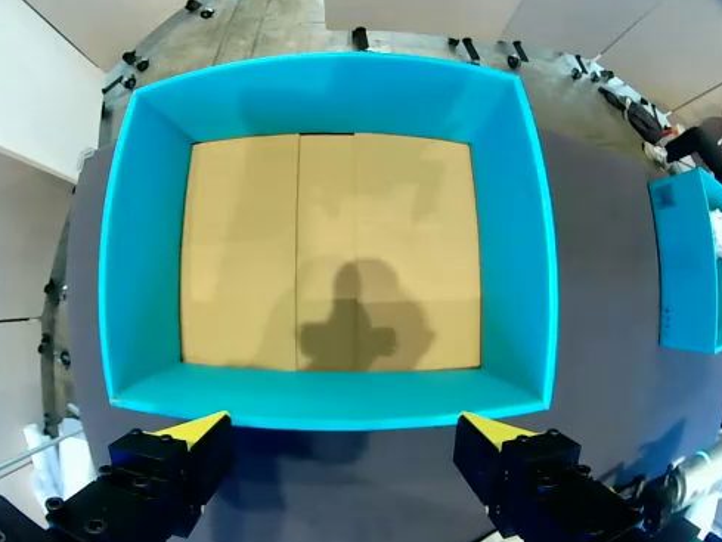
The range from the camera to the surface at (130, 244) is 23.1 cm.
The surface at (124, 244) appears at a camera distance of 22.2 cm.
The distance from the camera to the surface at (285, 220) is 34.1 cm.
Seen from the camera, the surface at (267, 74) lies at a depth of 23.6 cm.
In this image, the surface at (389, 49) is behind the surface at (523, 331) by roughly 95.1 cm.
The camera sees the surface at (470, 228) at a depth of 35.4 cm.
